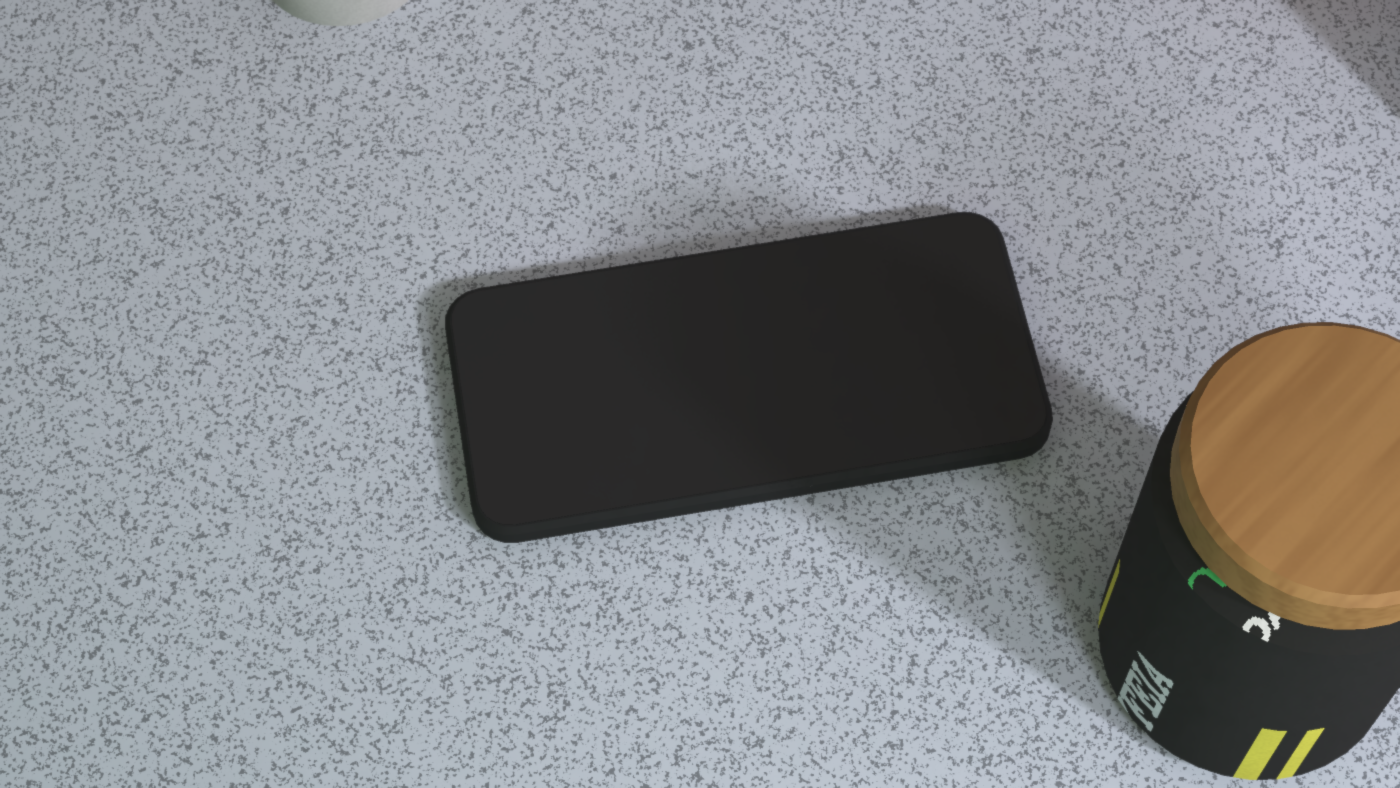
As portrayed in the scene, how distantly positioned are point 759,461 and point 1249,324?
135 mm

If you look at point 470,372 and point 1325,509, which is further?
point 470,372

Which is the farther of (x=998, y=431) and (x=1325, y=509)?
(x=998, y=431)

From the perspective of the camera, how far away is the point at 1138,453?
1.922ft

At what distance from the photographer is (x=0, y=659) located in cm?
56.3

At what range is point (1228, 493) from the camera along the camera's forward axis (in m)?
0.465

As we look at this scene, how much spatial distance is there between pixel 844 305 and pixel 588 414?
0.072 m

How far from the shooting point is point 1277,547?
459 mm

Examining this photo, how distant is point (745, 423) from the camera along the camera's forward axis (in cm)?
58.2

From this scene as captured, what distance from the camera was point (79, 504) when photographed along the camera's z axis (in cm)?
58.2

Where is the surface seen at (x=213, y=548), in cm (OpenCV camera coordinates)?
(-12.1, 3.8, 57.6)

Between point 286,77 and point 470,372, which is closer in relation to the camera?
point 470,372

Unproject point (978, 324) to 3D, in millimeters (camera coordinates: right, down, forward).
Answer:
(71, -18, 594)

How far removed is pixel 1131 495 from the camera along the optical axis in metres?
0.580

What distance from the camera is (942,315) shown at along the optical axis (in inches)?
23.45

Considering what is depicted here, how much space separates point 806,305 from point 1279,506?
0.548ft

